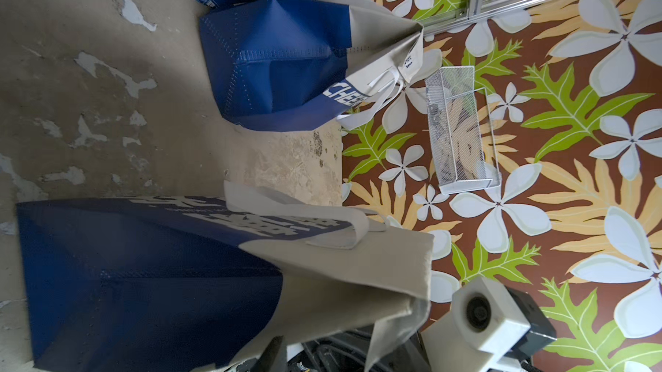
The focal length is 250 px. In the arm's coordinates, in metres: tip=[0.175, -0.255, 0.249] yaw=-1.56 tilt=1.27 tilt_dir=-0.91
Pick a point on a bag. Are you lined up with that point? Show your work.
Bag: pixel (301, 56)
Spot straight below the gripper: (40, 304)
Offset right in the image ≈ 0.137 m
Offset up in the image ≈ 0.253 m
Image right, in the arm's axes = (cos(yaw), sin(yaw)) = (cos(-1.56), sin(-1.56)) = (0.011, -1.000)
Image up, in the arm's axes = (-sin(yaw), cos(yaw)) = (1.000, 0.011)
Move = offset right · image right + offset up · image up = 0.137 · (0.011, -1.000) + 0.253 · (1.000, 0.011) = (0.255, -0.134) m
Target = tip + move = (0.175, -0.255) + (0.255, -0.134) = (0.430, -0.389) m
Length of the move = √(0.255² + (-0.134)²) = 0.288 m
Lined up (within 0.02 m)? 0.288 ≥ 0.02, so no
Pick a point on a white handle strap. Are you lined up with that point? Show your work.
White handle strap: pixel (350, 120)
Spot straight below the gripper: (40, 304)
Offset right in the image ≈ 0.242 m
Offset up in the image ≈ 0.222 m
Image right, in the arm's axes = (cos(yaw), sin(yaw)) = (cos(-1.56), sin(-1.56)) = (0.011, -1.000)
Image up, in the arm's axes = (-sin(yaw), cos(yaw)) = (1.000, 0.011)
Move = offset right · image right + offset up · image up = 0.242 · (0.011, -1.000) + 0.222 · (1.000, 0.011) = (0.225, -0.240) m
Target = tip + move = (0.175, -0.255) + (0.225, -0.240) = (0.400, -0.495) m
Length of the move = √(0.225² + (-0.240)²) = 0.329 m
Lined up (within 0.02 m)? 0.329 ≥ 0.02, so no
